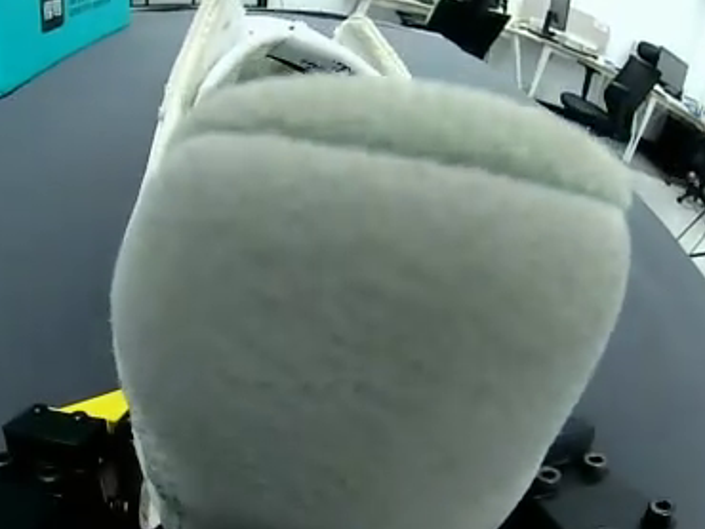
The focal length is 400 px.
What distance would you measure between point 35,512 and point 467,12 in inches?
93.41

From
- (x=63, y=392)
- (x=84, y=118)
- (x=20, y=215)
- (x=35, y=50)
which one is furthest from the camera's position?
(x=35, y=50)

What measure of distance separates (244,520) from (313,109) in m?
0.056

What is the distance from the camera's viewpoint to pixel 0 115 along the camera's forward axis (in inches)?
9.71

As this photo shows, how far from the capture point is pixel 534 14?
2.656 meters

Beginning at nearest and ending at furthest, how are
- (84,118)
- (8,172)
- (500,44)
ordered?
(8,172) < (84,118) < (500,44)

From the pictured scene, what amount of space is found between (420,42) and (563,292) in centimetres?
79.0

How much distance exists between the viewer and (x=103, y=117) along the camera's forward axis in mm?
266

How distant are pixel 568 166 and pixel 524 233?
0.011 m

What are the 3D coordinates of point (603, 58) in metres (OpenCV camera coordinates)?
(2.376, -1.803, 2.808)

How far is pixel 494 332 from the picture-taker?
4.1 cm

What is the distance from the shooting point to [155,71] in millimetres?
362

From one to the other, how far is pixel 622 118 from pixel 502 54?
1.107 metres

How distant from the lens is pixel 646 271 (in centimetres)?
24.7

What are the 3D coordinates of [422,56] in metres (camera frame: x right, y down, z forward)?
(0.122, -0.336, 0.589)

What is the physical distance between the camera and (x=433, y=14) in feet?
6.283

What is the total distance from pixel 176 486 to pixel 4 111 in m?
0.404

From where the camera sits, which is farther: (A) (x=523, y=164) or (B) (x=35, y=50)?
(B) (x=35, y=50)

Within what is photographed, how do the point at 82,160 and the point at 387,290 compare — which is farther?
the point at 82,160

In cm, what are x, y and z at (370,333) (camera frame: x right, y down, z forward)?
(0.2, 0.7, 4.1)

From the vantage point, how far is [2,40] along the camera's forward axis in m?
0.243

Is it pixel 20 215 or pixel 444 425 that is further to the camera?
pixel 20 215

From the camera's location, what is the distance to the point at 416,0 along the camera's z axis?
2.151m
